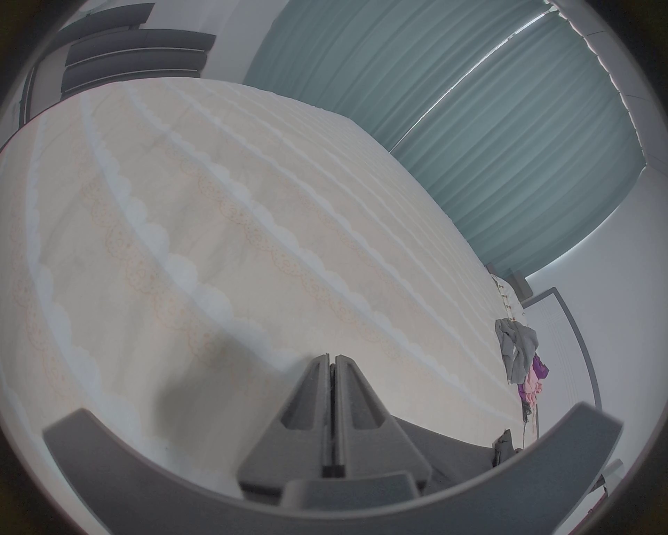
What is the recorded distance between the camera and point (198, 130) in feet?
0.480

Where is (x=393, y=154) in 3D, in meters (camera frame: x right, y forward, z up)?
(0.460, 1.212, 0.869)

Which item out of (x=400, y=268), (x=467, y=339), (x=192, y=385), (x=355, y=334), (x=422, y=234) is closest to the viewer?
(x=192, y=385)

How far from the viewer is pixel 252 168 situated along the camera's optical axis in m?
0.165

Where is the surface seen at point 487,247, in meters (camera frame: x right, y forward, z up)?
(1.384, 1.315, 0.182)

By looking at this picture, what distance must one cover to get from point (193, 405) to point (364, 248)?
19.9 cm

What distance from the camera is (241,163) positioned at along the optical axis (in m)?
0.158

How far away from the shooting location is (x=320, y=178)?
0.771 feet

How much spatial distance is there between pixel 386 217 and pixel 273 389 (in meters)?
0.286

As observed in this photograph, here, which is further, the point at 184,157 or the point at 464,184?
the point at 464,184

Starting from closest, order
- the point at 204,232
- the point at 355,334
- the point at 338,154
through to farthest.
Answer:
the point at 204,232, the point at 355,334, the point at 338,154

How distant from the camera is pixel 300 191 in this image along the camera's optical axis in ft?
0.625

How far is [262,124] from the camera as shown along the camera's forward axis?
231mm

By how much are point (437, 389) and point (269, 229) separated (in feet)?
0.772

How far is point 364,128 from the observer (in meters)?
1.172

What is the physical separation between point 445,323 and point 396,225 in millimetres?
180

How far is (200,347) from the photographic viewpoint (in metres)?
0.075

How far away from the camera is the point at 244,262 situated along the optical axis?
0.114m

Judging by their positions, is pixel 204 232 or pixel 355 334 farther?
pixel 355 334

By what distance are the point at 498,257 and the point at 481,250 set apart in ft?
0.666

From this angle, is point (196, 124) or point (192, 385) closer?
point (192, 385)

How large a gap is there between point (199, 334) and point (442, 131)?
1.605 meters

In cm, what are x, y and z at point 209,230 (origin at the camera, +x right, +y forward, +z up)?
(-8.6, 10.9, 2.6)
